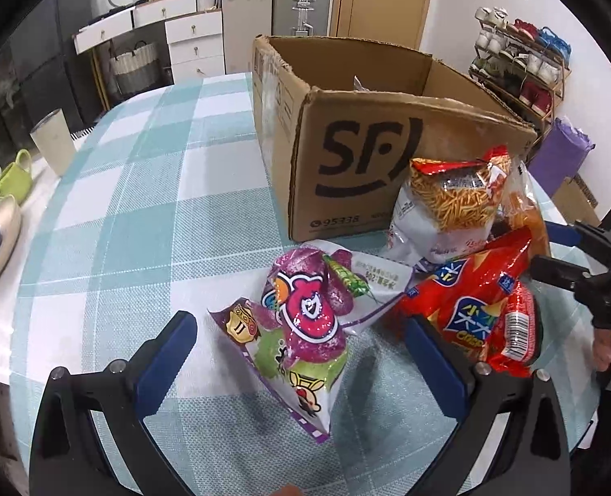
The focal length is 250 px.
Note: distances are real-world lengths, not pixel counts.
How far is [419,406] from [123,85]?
8.650 ft

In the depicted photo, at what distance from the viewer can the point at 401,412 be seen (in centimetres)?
14.6

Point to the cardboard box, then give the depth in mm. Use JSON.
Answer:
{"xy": [360, 162], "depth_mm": 153}

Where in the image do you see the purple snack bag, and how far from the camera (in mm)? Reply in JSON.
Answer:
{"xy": [304, 312], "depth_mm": 126}

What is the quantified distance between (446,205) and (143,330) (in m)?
0.237

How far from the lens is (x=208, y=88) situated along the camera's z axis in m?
0.431

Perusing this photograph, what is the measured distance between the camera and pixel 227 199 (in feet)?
0.814

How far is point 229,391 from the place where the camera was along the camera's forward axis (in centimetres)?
14.9

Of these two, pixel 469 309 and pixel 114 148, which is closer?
pixel 469 309

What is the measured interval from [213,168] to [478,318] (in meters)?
0.301

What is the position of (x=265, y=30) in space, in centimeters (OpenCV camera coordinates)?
(-32.6, -180.6, 146.4)

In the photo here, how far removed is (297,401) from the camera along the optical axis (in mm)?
109

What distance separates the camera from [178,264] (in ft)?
0.660

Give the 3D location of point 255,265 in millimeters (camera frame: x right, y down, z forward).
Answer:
(-42, 15, 208)

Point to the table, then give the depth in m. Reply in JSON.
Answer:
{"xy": [153, 198], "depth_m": 0.241}

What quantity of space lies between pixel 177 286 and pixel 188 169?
0.518ft

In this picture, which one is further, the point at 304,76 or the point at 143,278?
the point at 304,76

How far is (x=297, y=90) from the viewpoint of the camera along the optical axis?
4.58 inches

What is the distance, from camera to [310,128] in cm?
12.4

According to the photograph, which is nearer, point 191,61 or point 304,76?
point 304,76
